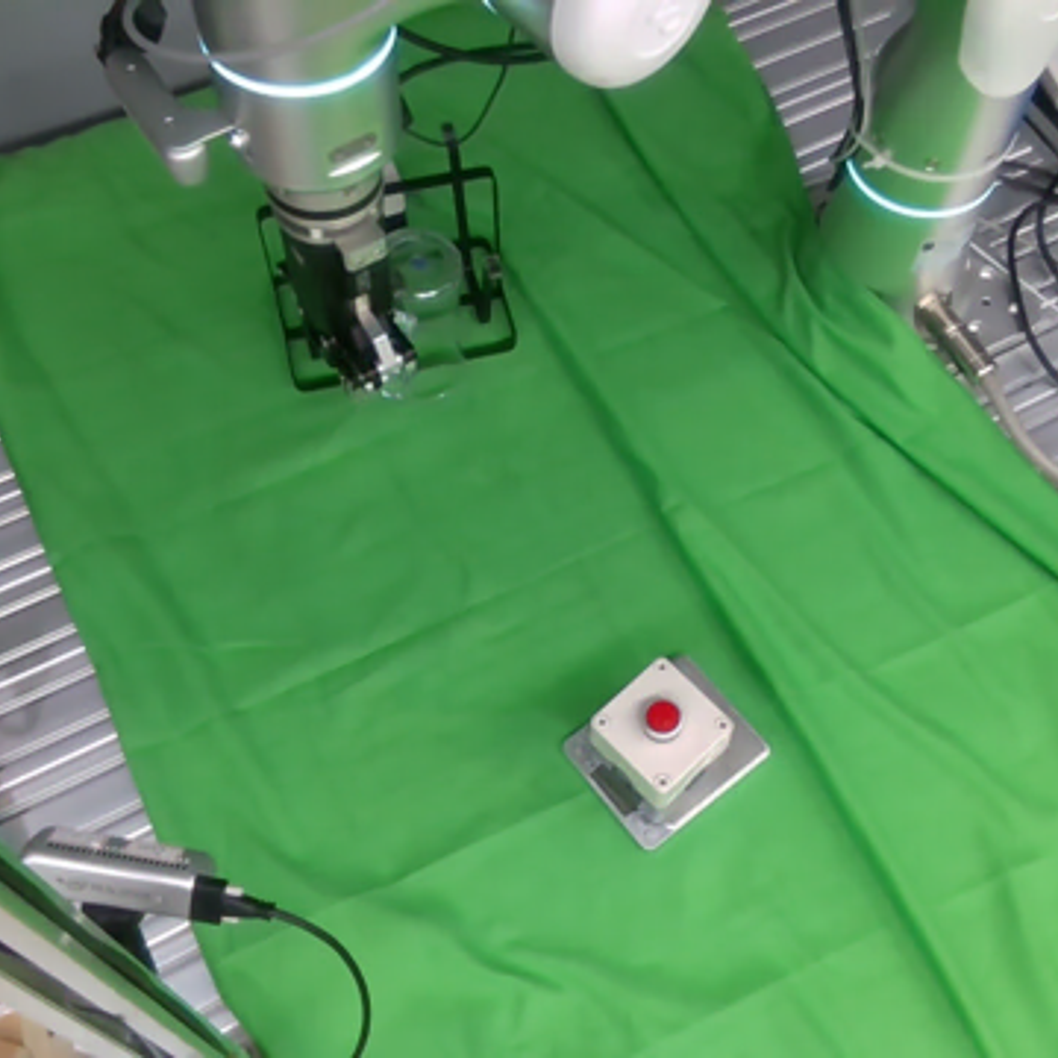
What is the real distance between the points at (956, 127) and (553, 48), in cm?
45.4
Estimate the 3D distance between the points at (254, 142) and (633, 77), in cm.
20.7
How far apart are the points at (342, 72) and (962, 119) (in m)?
0.506
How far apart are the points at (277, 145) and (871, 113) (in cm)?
51.2
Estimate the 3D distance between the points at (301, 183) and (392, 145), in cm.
5.6
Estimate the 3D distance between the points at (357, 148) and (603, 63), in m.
0.156
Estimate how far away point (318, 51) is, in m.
0.661
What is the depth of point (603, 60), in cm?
63.9
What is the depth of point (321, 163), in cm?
72.4
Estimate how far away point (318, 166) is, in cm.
72.5
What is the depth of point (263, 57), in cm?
66.1
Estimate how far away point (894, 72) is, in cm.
99.2
